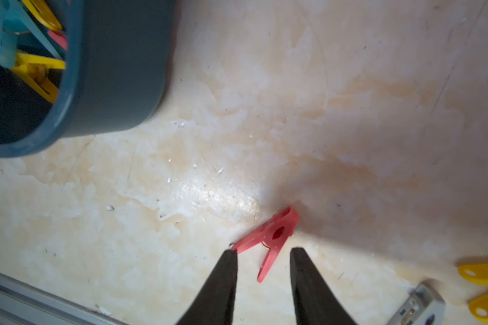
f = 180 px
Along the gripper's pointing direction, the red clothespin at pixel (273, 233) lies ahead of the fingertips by 3.1 cm.
